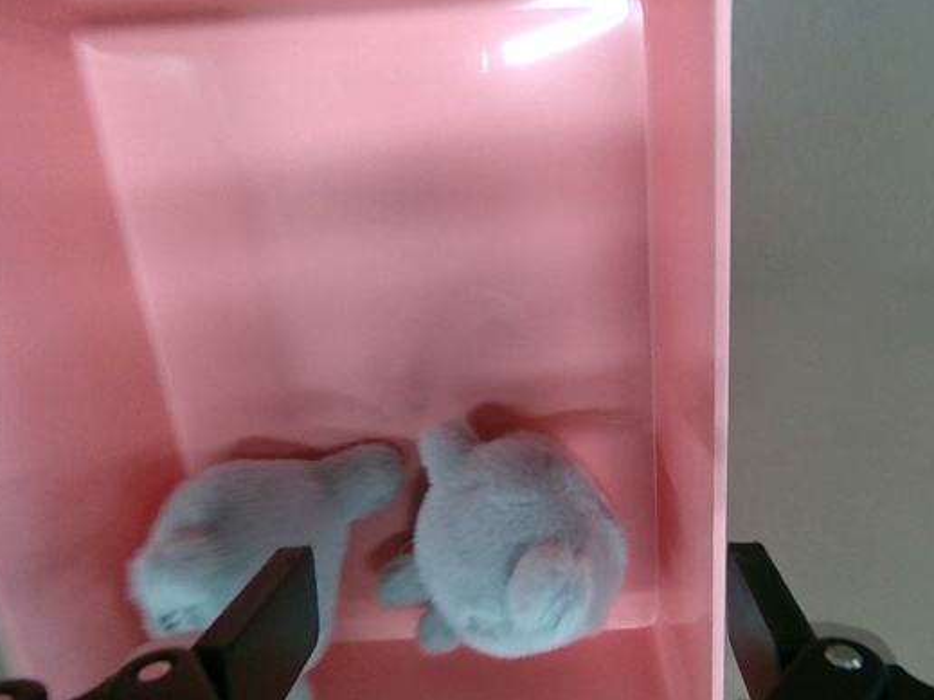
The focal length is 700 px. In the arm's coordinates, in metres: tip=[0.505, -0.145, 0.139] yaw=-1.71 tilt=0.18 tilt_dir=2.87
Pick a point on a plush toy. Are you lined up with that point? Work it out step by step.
Plush toy: pixel (517, 560)
Where the gripper would land: (547, 341)
Offset right in the picture ≈ -0.010 m
Offset up in the picture ≈ -0.065 m
Picture right, in the arm's axes = (cos(yaw), sin(yaw)) = (cos(-1.71), sin(-1.71)) = (-0.139, -0.990)
Picture up, in the arm's axes = (-sin(yaw), cos(yaw)) = (0.990, -0.139)
Move = offset right · picture right + offset up · picture up = -0.010 · (-0.139, -0.990) + (-0.065) · (0.990, -0.139) = (-0.063, 0.019) m
Target = tip + move = (0.505, -0.145) + (-0.063, 0.019) = (0.442, -0.126) m
Distance to move = √((-0.063)² + 0.019²) = 0.066 m
Lined up (within 0.02 m)? 0.066 ≥ 0.02, so no
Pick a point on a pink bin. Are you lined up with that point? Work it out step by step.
Pink bin: pixel (353, 164)
Where the gripper would land: (547, 341)
Offset right in the picture ≈ -0.077 m
Offset up in the picture ≈ 0.078 m
Picture right, in the arm's axes = (cos(yaw), sin(yaw)) = (cos(-1.71), sin(-1.71)) = (-0.139, -0.990)
Picture up, in the arm's axes = (-sin(yaw), cos(yaw)) = (0.990, -0.139)
Move = offset right · picture right + offset up · picture up = -0.077 · (-0.139, -0.990) + 0.078 · (0.990, -0.139) = (0.088, 0.065) m
Target = tip + move = (0.505, -0.145) + (0.088, 0.065) = (0.593, -0.080) m
Distance to move = √(0.088² + 0.065²) = 0.109 m
Lined up (within 0.02 m)? 0.109 ≥ 0.02, so no
